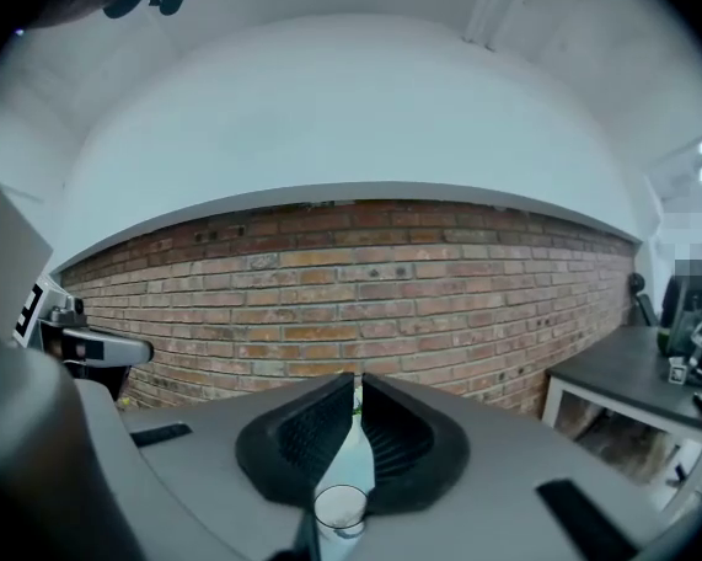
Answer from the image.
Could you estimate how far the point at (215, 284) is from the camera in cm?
About 56.7cm from the camera.
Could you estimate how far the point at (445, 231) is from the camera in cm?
About 57.6cm from the camera.
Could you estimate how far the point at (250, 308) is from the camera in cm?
About 55.9cm from the camera.
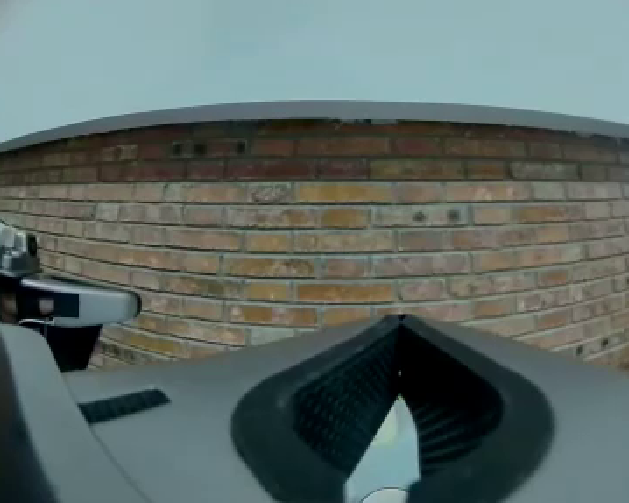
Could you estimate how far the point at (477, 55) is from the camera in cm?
About 38.1cm from the camera.
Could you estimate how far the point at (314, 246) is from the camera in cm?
About 63.1cm from the camera.
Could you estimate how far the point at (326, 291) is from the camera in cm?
About 63.3cm from the camera.
